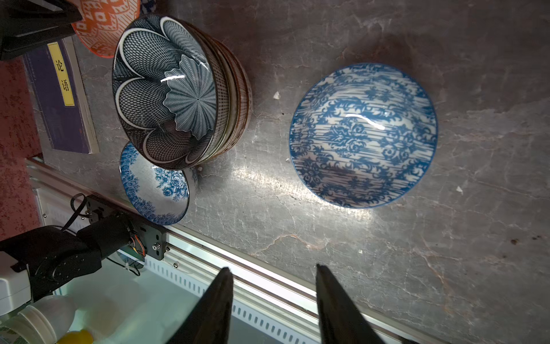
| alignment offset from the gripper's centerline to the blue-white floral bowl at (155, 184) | 7.4 inches left; 2.8 inches down |
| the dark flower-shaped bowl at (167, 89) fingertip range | 7.9 inches |
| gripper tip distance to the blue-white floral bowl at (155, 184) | 11.2 inches |
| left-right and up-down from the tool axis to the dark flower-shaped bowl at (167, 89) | 4.4 inches left; 2.6 inches up |
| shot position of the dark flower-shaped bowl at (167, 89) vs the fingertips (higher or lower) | higher |
